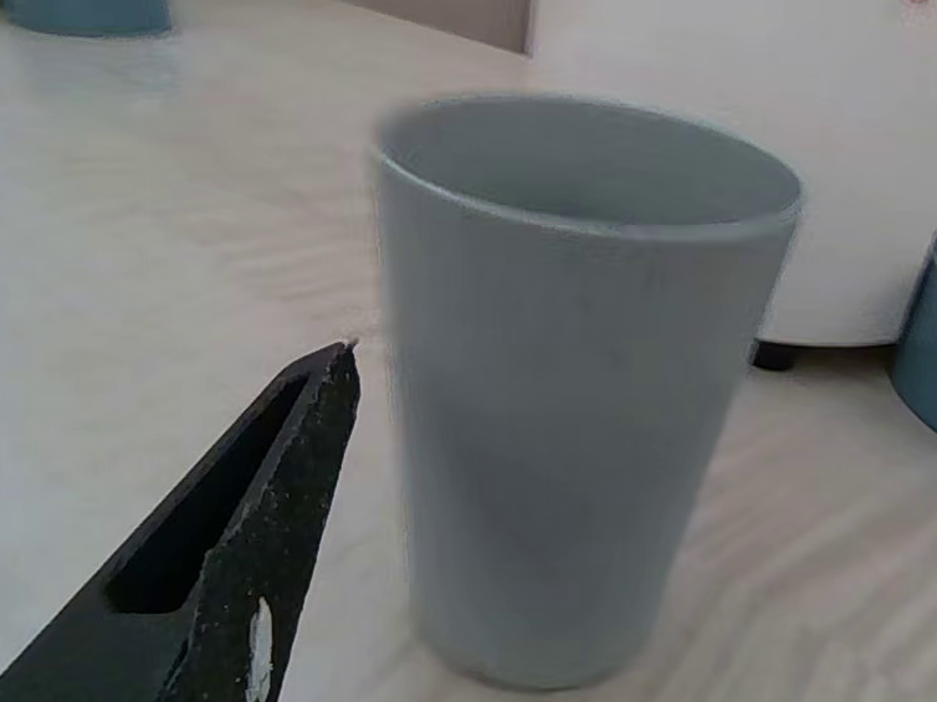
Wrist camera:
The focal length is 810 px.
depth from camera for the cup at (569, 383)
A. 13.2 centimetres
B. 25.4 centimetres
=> A
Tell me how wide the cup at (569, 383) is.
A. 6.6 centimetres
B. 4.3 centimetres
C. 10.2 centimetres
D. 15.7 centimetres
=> A
